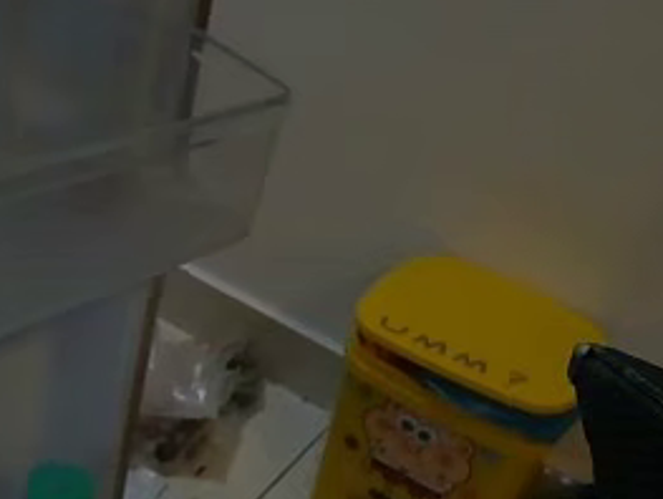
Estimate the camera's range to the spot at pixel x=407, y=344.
approximately 98.3 centimetres
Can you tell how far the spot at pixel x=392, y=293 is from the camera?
approximately 104.8 centimetres
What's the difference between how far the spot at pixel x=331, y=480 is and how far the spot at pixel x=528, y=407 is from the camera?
approximately 15.7 centimetres
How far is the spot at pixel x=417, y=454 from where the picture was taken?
approximately 103.7 centimetres
